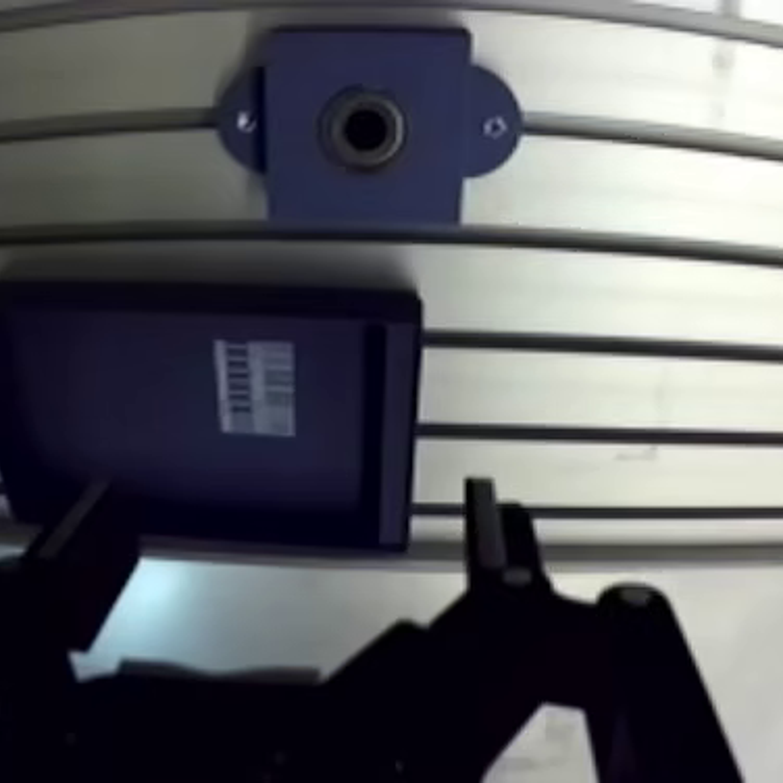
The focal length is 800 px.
**Question:** Hey, how wide's the white printed label?
**Answer:** 3.6 centimetres

**Question:** Estimate the camera's range to the white printed label.
**Answer:** 35.5 centimetres

